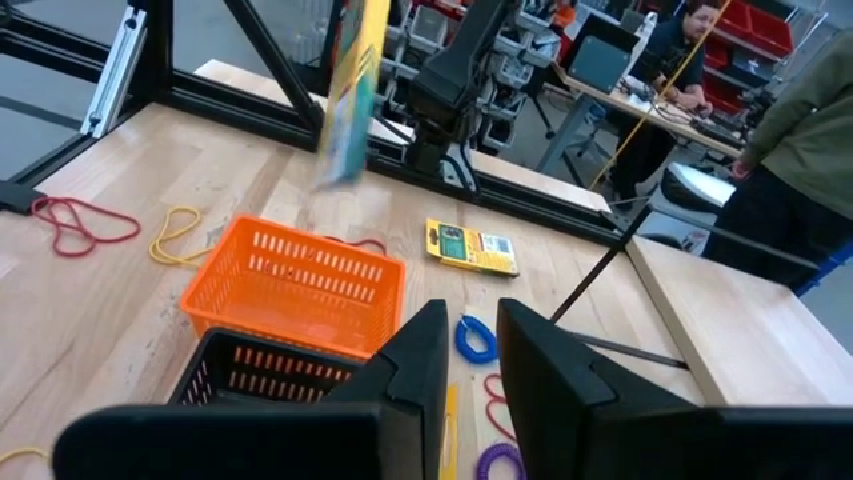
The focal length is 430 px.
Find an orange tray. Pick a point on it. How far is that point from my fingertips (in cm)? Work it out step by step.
Where the fingertips would meet: at (470, 314), depth ≈ 10.9 cm
Orange tray: at (291, 287), depth ≈ 40.2 cm
Ahead = object depth - fingertip depth = 40.2 - 10.9 = 29.3 cm
Right of the fingertips ≈ -13.9 cm
Down from the fingertips ≈ 2.4 cm
Distance = sqrt(ahead^2 + right^2 + down^2) = sqrt(29.3^2 + (-13.9)^2 + 2.4^2) = 32.5 cm
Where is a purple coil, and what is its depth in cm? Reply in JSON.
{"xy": [499, 451], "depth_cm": 34.8}
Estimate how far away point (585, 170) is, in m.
2.954
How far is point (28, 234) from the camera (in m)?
0.347
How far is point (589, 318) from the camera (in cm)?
53.6
